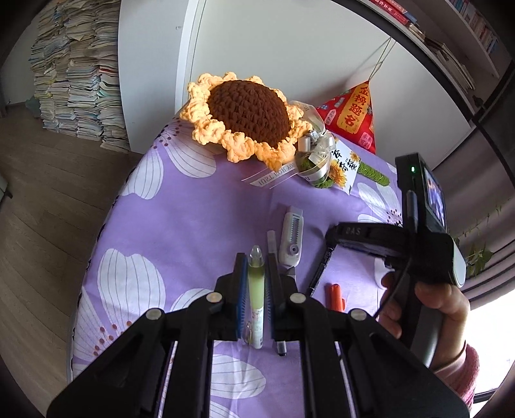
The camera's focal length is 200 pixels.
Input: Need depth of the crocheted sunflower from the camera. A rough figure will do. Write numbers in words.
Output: Twenty-four centimetres
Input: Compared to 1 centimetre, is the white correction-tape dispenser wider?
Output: Yes
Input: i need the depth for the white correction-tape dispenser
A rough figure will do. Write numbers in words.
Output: Twenty-two centimetres
